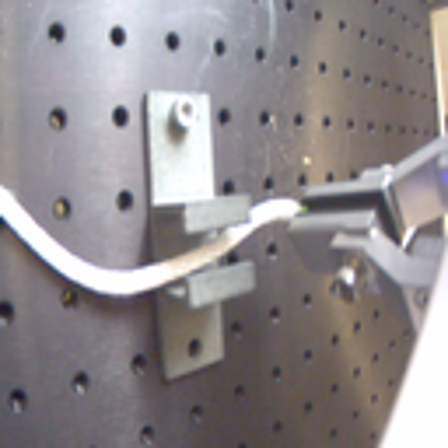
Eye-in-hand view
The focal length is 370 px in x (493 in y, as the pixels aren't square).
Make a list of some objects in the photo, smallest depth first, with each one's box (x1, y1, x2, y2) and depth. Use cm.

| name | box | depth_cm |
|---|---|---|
| metal bracket | [147, 91, 256, 382] | 12.3 |
| metal pegboard | [0, 0, 434, 448] | 19.9 |

